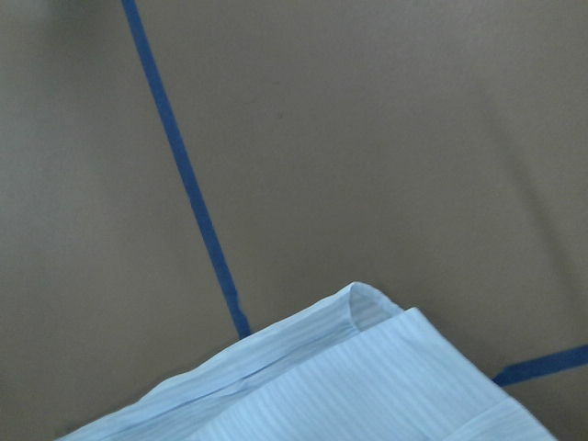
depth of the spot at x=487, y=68 About 23.2 centimeters.
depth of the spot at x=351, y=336 About 24.8 centimeters.
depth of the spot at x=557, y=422 About 21.9 centimeters.
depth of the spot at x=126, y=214 About 29.5 centimeters.
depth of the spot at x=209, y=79 About 27.8 centimeters.
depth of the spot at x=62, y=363 About 30.7 centimeters.
